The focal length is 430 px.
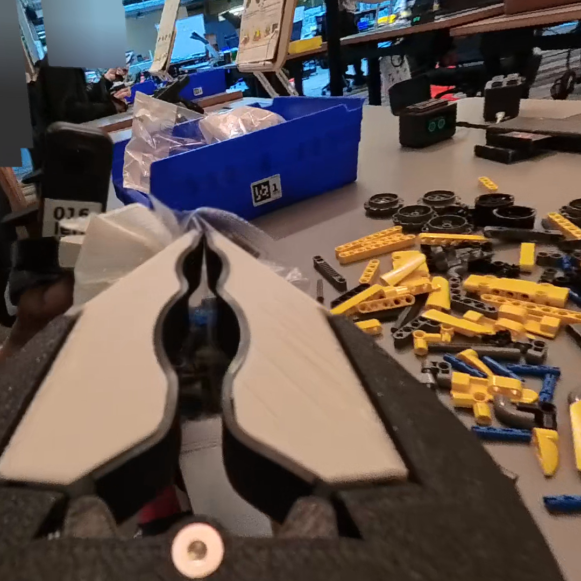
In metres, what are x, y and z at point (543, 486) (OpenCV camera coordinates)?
(0.103, 0.082, 0.213)

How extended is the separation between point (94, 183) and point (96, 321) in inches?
8.98

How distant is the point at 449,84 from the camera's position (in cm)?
299.7

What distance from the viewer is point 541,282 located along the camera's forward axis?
0.335m

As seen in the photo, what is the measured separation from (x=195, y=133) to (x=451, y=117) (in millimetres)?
377

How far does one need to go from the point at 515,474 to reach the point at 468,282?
0.154 m

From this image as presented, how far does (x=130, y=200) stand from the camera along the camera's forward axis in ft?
1.729

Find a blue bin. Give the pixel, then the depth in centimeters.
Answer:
(252, 158), 48.8 centimeters

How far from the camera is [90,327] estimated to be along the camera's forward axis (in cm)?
8.6

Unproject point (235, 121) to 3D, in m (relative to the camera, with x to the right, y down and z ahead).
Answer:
(-0.084, -0.242, 0.603)

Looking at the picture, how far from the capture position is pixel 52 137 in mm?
252

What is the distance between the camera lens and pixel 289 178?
531mm

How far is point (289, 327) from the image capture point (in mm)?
95

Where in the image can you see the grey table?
[563, 547]

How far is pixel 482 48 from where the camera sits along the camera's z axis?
89.82 inches
